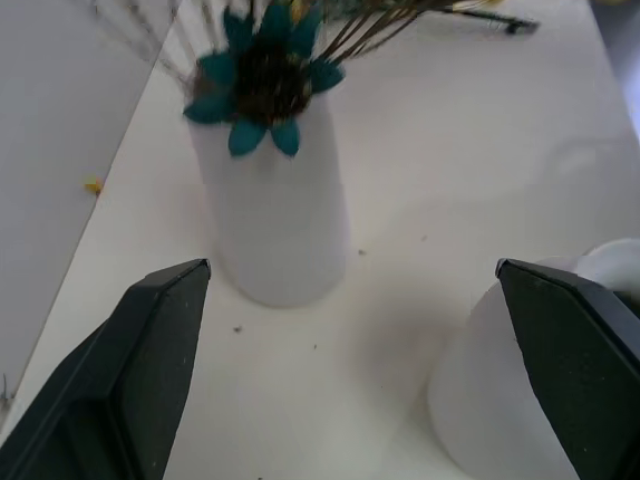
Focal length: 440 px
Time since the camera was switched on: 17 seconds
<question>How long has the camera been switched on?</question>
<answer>The camera has been on for 17 seconds.</answer>
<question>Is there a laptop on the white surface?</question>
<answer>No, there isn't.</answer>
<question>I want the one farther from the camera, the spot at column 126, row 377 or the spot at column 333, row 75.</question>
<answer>the spot at column 333, row 75</answer>
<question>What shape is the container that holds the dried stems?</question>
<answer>It is roughly cylindrical.</answer>
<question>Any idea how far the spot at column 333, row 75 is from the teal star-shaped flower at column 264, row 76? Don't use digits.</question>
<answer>one inch</answer>
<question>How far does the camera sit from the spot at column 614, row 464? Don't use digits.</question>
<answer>three inches</answer>
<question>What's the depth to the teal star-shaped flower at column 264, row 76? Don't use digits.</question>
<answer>six inches</answer>
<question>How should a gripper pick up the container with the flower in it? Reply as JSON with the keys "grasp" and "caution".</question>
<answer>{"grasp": "close the jaws gently around the sides of the container's body", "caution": "keep it upright and avoid crushing the petals and stems"}</answer>
